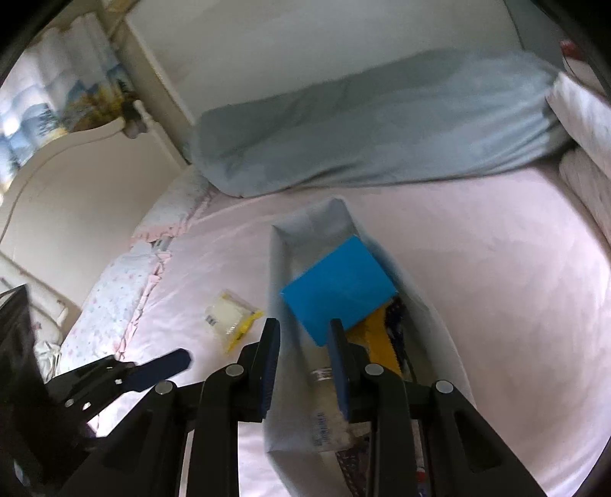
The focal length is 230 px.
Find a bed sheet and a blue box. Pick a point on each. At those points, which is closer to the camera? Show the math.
Bed sheet: pixel (493, 264), depth ~ 21.3 cm
Blue box: pixel (346, 285), depth ~ 15.6 cm
Comparison: 15.6 < 21.3
Closer: blue box
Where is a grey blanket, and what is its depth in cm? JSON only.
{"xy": [435, 114], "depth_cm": 28.4}
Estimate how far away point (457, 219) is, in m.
0.28
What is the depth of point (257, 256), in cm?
43.5
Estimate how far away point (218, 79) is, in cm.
75.7
